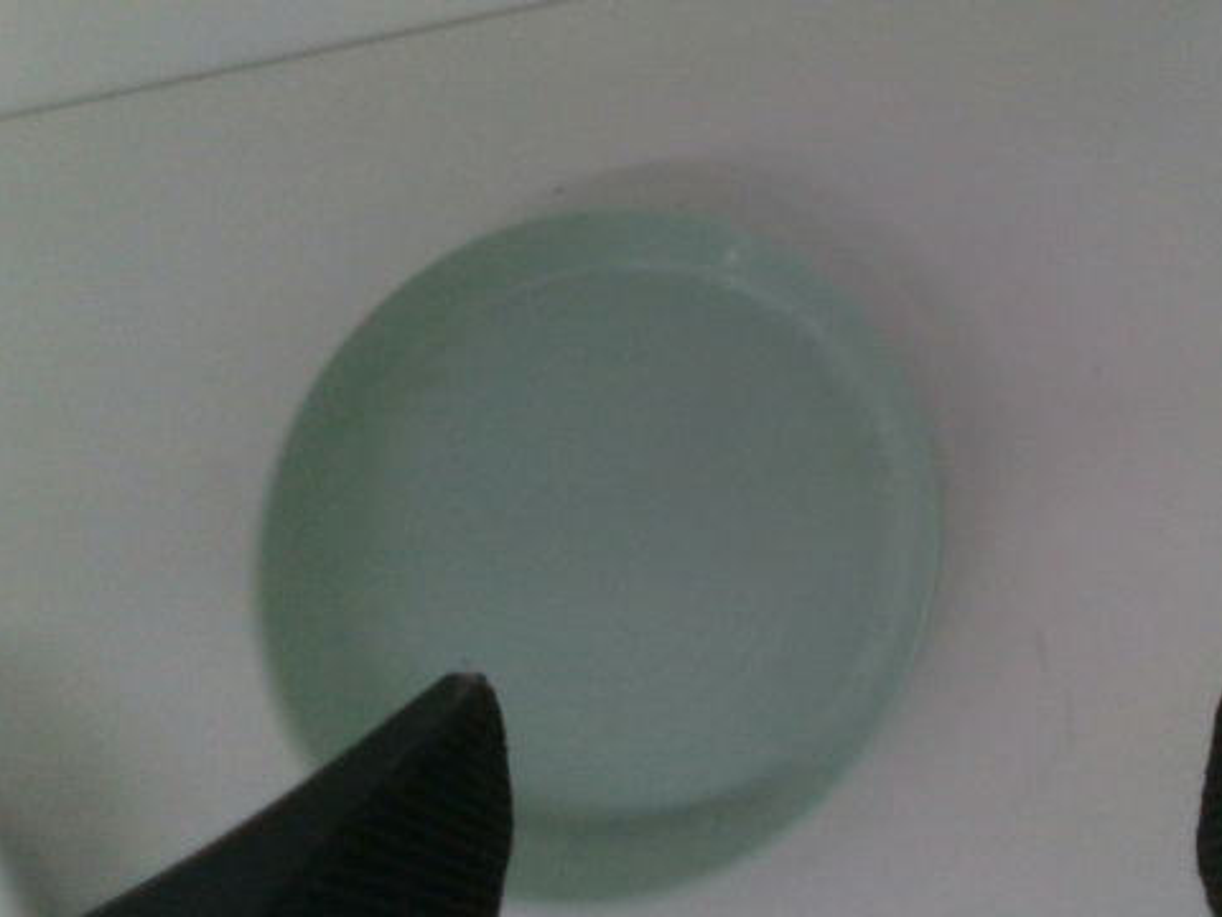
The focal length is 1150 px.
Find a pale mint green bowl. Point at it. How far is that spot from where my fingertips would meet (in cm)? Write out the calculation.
Where the fingertips would meet: pixel (846, 775), depth: about 11.9 cm
Pale mint green bowl: pixel (602, 551), depth: about 31.7 cm
Ahead = object depth - fingertip depth = 31.7 - 11.9 = 19.8 cm
Right of the fingertips: about -5.5 cm
Down from the fingertips: about -0.8 cm
Distance = sqrt(ahead^2 + right^2 + down^2) = sqrt(19.8^2 + (-5.5)^2 + (-0.8)^2) = 20.6 cm
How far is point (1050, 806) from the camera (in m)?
0.290
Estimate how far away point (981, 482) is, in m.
0.312
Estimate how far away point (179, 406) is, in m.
0.348
